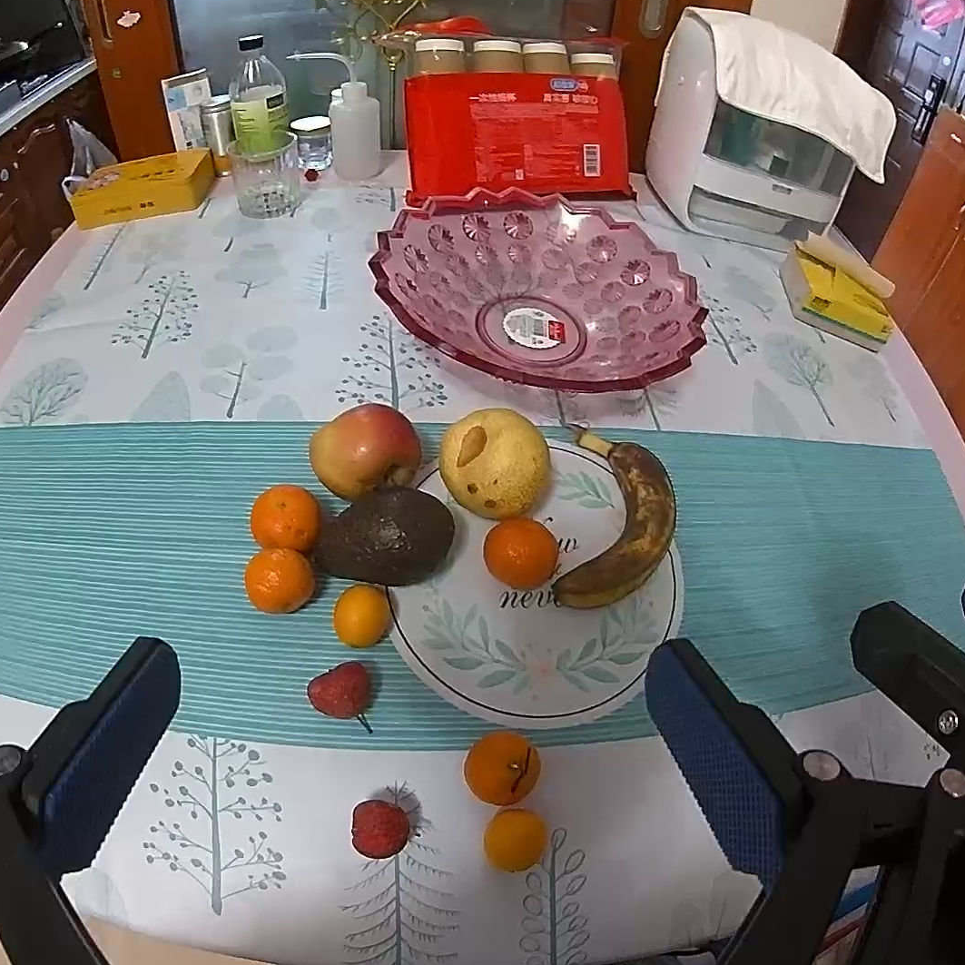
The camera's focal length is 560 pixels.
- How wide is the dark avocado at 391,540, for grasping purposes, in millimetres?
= 74
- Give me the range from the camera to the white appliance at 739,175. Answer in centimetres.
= 49.3
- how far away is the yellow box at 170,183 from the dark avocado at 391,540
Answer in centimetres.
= 55.7
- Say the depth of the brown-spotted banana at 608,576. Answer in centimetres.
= 31.5
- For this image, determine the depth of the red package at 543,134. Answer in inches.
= 21.0
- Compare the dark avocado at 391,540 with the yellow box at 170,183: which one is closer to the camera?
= dark avocado
